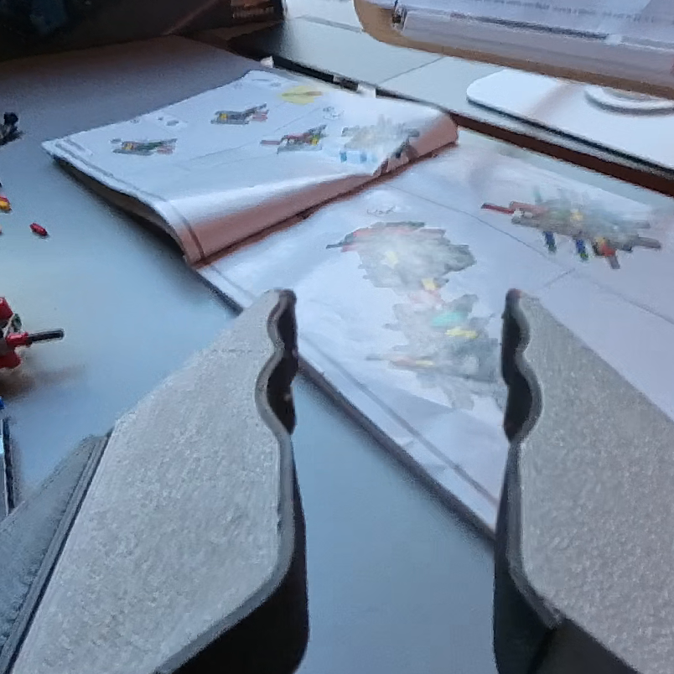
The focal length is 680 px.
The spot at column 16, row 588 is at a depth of 7.4 cm.
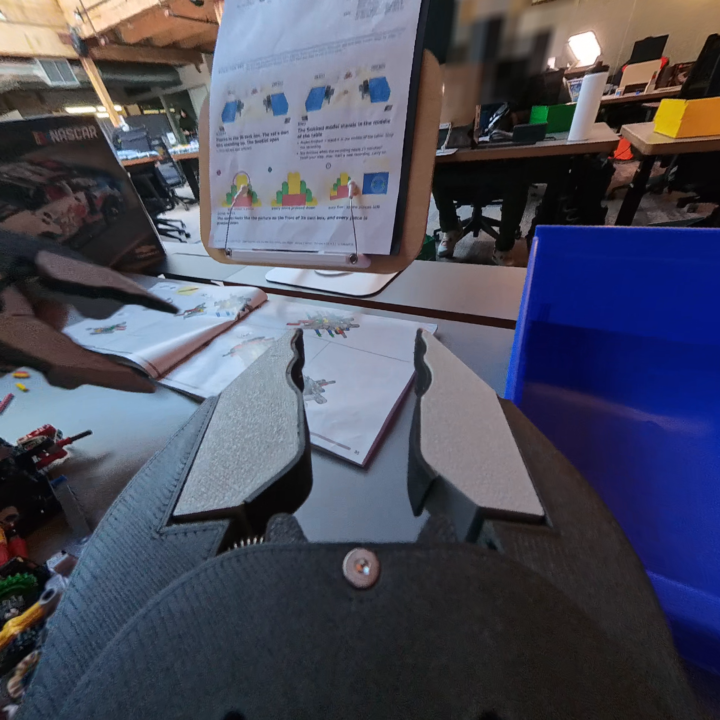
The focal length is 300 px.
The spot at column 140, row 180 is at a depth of 296.7 cm.
